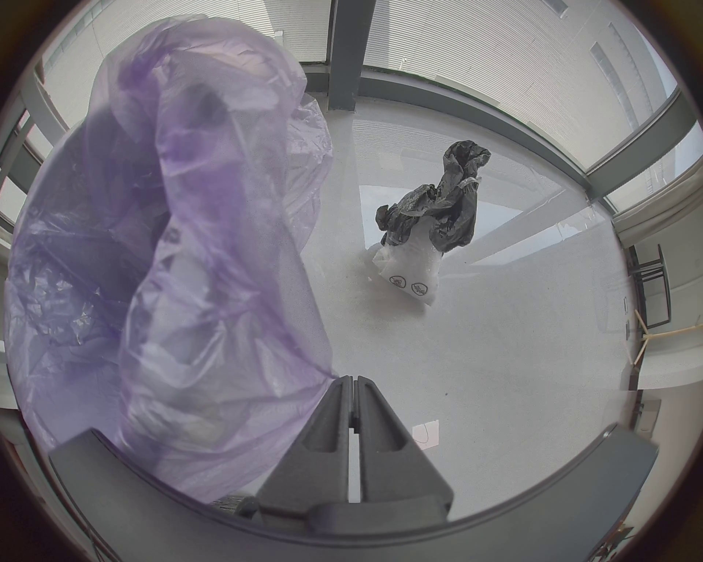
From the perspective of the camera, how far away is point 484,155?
0.443 ft

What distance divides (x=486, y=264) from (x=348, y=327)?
0.276m

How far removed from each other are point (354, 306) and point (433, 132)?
456 mm

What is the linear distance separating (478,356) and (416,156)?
396mm

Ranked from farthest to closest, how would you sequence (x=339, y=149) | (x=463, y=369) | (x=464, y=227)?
(x=339, y=149), (x=463, y=369), (x=464, y=227)

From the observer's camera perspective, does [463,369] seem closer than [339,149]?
Yes

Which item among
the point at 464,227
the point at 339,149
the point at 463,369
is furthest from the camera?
the point at 339,149

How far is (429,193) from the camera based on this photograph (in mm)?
172

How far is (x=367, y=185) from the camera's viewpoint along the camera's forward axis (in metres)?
0.304

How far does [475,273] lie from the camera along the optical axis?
29.5 centimetres

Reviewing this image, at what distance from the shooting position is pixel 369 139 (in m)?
0.329

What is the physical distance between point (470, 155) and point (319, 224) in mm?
214

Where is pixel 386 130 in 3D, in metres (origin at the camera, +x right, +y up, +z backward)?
(0.078, 0.326, -0.342)

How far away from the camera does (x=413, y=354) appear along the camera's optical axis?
0.250 meters

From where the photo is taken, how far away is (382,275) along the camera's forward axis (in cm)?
25.4

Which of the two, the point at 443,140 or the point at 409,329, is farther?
the point at 443,140

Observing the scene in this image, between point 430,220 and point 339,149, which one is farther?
point 339,149

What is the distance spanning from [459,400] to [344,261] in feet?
0.928

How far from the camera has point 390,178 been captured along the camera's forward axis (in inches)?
12.34

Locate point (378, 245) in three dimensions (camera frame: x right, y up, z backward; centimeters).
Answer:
(4.2, 5.3, -28.0)

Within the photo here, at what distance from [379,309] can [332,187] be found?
0.209 metres

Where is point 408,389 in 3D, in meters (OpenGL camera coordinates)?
(0.082, -0.153, -0.237)

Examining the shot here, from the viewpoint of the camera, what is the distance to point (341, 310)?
0.835ft
